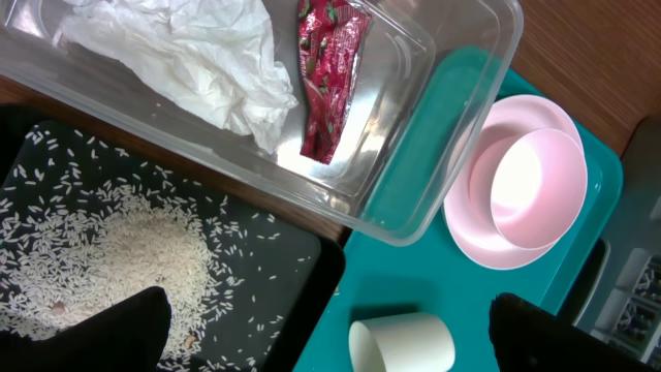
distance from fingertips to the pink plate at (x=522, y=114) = 34.0 centimeters
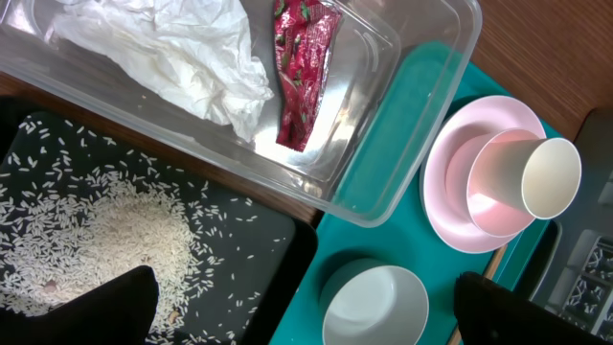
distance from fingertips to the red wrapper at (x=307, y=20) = 22.7 centimeters
